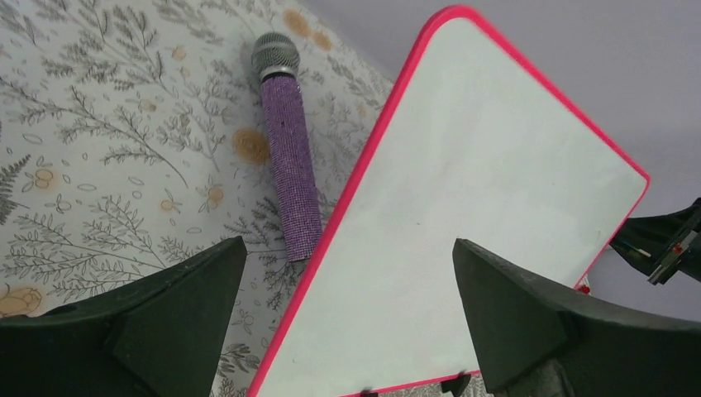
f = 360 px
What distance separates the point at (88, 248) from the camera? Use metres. about 0.243 m
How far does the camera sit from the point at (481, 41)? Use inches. about 7.7 in
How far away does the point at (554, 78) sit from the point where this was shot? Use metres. about 0.527 m
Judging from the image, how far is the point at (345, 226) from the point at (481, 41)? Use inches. about 5.1 in
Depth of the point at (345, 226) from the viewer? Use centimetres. about 21.2 cm
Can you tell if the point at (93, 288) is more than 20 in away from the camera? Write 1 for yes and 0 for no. 0
